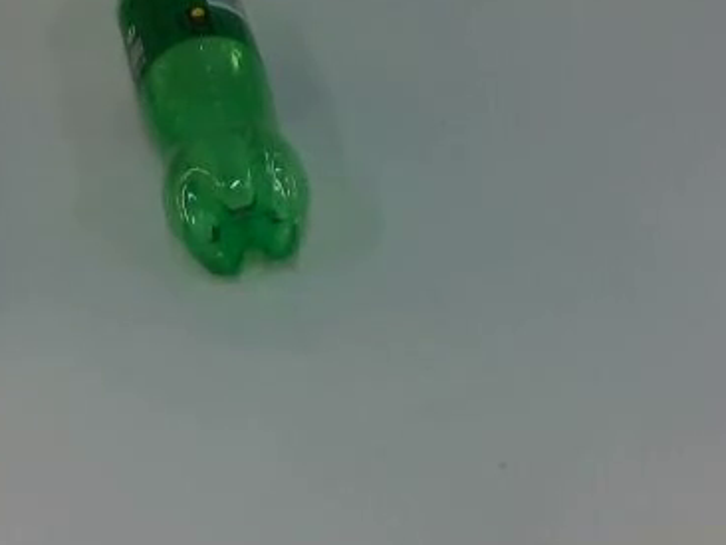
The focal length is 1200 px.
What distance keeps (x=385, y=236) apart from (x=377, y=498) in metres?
0.136

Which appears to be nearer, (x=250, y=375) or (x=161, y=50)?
(x=250, y=375)

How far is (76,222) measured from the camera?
53.8 centimetres

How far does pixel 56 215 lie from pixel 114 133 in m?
0.060

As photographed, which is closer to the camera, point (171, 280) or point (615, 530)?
point (615, 530)

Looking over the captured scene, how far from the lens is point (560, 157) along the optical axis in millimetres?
571

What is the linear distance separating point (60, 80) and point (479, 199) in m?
0.222

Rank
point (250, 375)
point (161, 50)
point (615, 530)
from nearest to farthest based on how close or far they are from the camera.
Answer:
point (615, 530)
point (250, 375)
point (161, 50)

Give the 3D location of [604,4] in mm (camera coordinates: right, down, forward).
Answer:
(123, -138, 652)

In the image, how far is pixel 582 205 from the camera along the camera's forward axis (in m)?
0.550

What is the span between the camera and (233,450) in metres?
0.455

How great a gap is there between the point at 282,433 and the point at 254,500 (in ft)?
0.105

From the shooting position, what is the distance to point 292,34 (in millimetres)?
635

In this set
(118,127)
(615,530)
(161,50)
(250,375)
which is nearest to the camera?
(615,530)

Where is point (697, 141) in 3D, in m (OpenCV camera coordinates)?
(0.152, -0.060, 0.579)

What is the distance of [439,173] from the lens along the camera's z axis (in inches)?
22.16

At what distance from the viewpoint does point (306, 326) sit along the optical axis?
1.635ft

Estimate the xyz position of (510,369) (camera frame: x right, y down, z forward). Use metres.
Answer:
(0.058, 0.039, 0.484)

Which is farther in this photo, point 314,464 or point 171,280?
point 171,280

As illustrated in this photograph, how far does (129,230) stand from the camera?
1.754 ft

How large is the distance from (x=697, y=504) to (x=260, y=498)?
15.7 cm

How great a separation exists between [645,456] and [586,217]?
127mm

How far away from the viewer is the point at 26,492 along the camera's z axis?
1.443 ft
